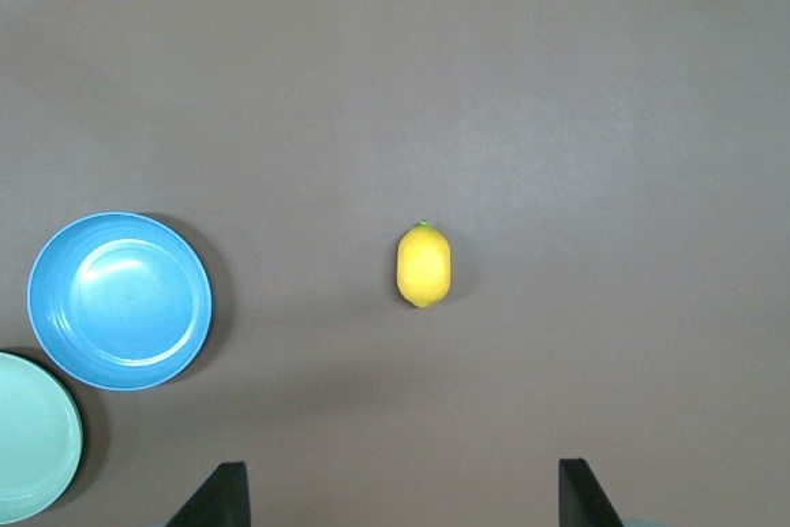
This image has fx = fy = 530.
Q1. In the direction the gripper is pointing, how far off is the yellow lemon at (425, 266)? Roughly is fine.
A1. 39 cm.

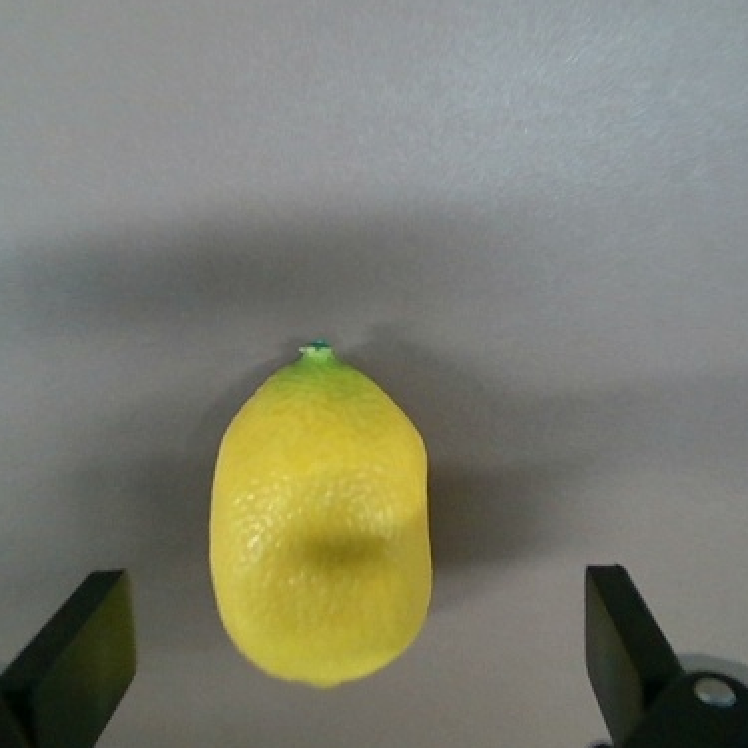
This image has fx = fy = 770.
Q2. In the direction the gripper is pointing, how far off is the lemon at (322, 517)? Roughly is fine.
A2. 3 cm.

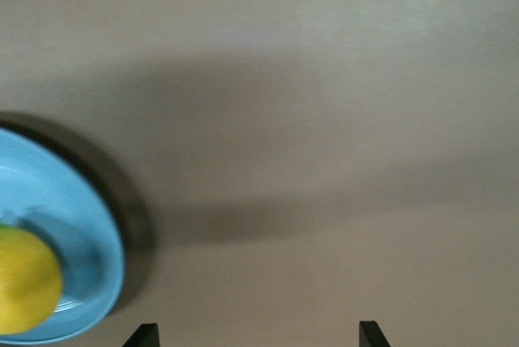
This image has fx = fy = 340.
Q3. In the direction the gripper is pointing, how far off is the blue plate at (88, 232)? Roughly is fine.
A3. 12 cm.

